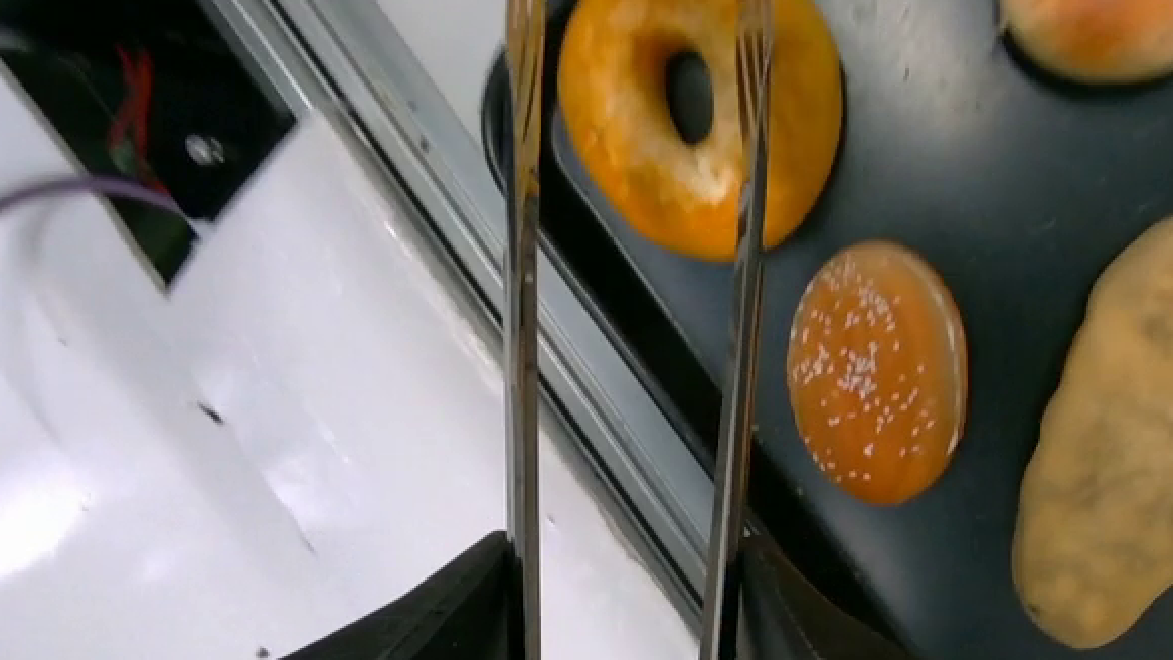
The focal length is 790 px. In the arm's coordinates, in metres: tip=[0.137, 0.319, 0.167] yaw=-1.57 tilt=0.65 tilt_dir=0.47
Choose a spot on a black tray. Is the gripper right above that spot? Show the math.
Black tray: pixel (940, 153)
Spot straight below the gripper: (778, 385)
Gap right in the image: about 0.047 m
Gap up in the image: about 0.079 m
Image right, in the arm's axes = (cos(yaw), sin(yaw)) = (cos(-1.57), sin(-1.57)) = (0.001, -1.000)
Image up, in the arm's axes = (-sin(yaw), cos(yaw)) = (1.000, 0.001)
Move = gap right * image right + gap up * image up = 0.047 * (0.001, -1.000) + 0.079 * (1.000, 0.001) = (0.079, -0.047) m
Goal = tip + move = (0.137, 0.319) + (0.079, -0.047) = (0.216, 0.272) m
Length of the move = sqrt(0.079^2 + (-0.047)^2) = 0.092 m
Lined up (within 0.02 m)? 0.092 >= 0.02, so no
